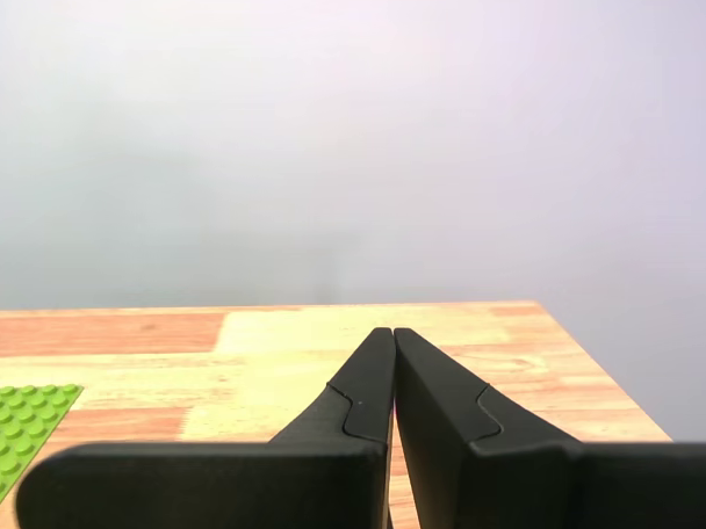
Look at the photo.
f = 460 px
Operator: What's the spatial distance between the point at 69,183 and the point at 574,463? In mm, please.
Robot: 1135 mm
Operator: Along the viewing direction, how far away is the point at 0,414? In mm, please.
Robot: 352 mm
Operator: The point at 336,225 — depth? In mm, please.
Robot: 1037 mm
Operator: Quick one: depth of the point at 574,463? In mm, please.
Robot: 36 mm
Operator: Tell me the distance from the viewpoint to the point at 346,92. In mm, please.
Robot: 926 mm
Operator: Tell me the distance between the camera and the point at 436,64. In mm, please.
Robot: 913 mm
Operator: Estimate how far from the lens the point at 577,254 is. In mm, please.
Robot: 1087 mm
